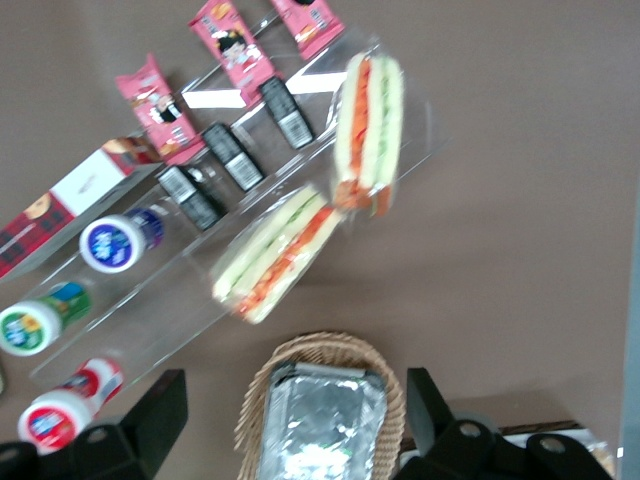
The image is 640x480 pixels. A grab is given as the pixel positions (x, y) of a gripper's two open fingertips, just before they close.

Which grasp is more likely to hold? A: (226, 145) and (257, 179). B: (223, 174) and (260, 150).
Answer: B

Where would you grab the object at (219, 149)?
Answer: [[220, 172], [257, 143]]

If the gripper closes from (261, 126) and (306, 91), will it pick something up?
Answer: Yes

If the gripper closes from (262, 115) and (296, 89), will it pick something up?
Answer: Yes

